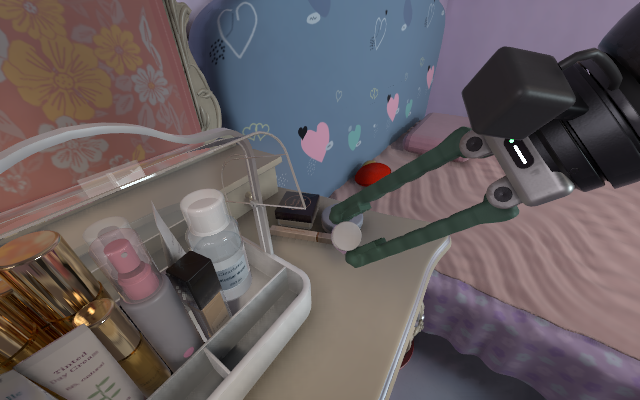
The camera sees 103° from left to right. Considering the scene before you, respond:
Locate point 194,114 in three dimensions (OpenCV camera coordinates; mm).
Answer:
(-228, -155, 469)

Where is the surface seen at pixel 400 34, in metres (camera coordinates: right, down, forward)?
(0.380, -0.781, 1.217)

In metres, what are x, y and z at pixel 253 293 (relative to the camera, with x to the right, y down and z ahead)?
(-0.092, 0.130, 0.358)

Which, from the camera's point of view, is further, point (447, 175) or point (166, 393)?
point (447, 175)

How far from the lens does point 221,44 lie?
550 mm

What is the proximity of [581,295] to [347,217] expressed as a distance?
879 millimetres

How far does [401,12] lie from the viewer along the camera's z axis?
1.156 metres

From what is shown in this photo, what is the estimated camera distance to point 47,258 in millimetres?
180

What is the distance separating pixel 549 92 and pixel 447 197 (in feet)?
3.708

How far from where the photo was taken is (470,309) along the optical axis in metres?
0.723

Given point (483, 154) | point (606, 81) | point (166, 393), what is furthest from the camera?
point (166, 393)

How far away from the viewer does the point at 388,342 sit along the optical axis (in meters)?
0.304

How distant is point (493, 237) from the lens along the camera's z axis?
90.4cm

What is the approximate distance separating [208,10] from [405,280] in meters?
0.698

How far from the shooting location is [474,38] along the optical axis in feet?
6.935

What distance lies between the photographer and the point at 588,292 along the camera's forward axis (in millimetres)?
720

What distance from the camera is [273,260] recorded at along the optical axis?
0.351 metres

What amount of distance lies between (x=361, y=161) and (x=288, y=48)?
2.395ft

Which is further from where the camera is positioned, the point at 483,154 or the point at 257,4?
the point at 257,4

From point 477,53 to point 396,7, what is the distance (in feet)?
4.892

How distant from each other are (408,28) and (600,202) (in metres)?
1.134

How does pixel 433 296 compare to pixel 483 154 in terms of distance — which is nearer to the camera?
pixel 483 154

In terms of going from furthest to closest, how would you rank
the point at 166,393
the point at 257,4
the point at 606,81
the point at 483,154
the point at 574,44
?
the point at 574,44 → the point at 257,4 → the point at 166,393 → the point at 483,154 → the point at 606,81
